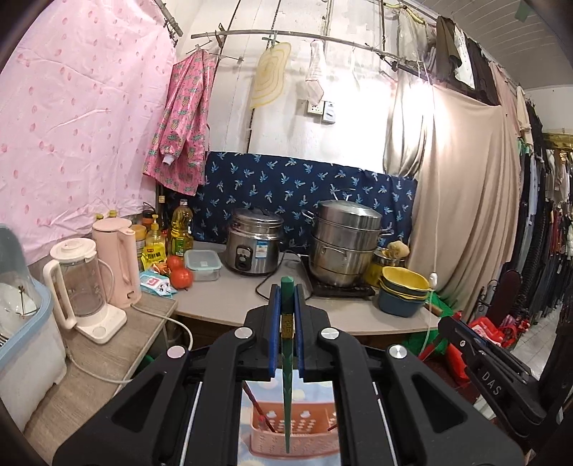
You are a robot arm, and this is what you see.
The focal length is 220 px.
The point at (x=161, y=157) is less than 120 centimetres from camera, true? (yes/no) yes
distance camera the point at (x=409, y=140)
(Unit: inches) It's 40.7 inches away.
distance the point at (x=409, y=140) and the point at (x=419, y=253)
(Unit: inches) It comes to 25.1 inches.
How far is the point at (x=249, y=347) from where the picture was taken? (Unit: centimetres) The camera is 7.7 centimetres from the point at (x=249, y=347).
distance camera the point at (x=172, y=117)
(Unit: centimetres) Estimated at 79.9 centimetres.
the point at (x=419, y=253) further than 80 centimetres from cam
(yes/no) yes
